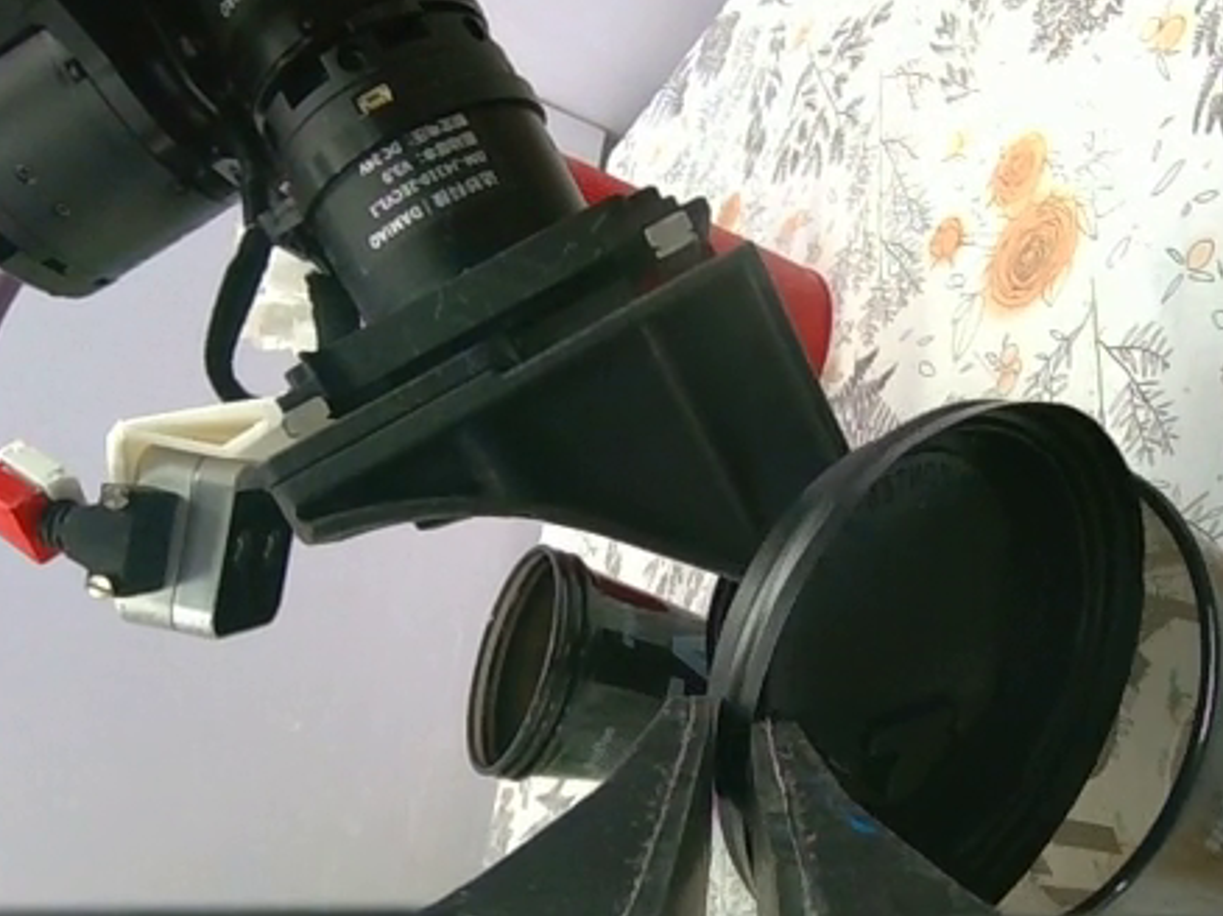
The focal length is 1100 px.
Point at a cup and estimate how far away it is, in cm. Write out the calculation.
Position in the image: (584, 654)
Edge pixels: (539, 774), (627, 587)
Size in the image = √((627 - 539)² + (774 - 587)²) = 207 px
True size ≈ 7.5 cm
Depth = focal length × true size / size in the image = 1100 × 7.5 / 207 = 39.9 cm
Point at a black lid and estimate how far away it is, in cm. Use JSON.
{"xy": [939, 612], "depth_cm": 17.9}
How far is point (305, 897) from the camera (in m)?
0.664
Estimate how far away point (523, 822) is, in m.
0.660
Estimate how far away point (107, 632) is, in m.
0.643
